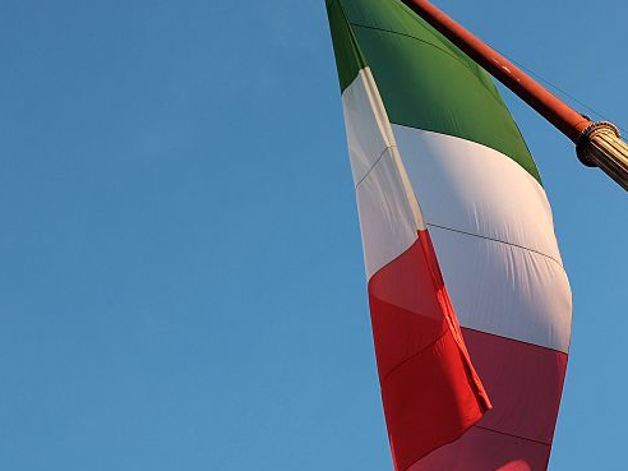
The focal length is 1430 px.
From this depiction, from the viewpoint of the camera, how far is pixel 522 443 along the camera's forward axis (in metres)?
16.9

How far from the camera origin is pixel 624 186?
1690cm

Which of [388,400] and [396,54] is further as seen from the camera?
[396,54]

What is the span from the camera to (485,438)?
55.7ft

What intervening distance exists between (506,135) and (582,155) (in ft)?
7.49

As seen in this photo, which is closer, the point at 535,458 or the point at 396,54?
the point at 535,458

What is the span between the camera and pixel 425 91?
66.4 ft

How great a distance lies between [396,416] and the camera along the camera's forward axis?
54.7 feet

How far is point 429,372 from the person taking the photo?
16269mm

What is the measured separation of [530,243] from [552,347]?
5.00ft

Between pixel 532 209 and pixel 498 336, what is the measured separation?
2282mm

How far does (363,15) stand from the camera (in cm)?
2157

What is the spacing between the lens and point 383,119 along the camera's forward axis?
19.6 meters

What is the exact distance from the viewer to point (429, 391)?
16.1 meters

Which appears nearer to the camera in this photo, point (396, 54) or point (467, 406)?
point (467, 406)

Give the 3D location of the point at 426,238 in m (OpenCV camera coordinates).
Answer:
(1.39, 0.03, 17.56)

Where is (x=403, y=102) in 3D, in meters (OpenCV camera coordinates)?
(1.27, -1.87, 20.08)

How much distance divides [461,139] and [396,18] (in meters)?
2.95

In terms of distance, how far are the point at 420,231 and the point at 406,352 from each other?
1.63 metres

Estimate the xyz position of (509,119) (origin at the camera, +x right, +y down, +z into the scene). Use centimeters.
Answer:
(285, -169, 2064)

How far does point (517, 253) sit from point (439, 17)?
15.9ft
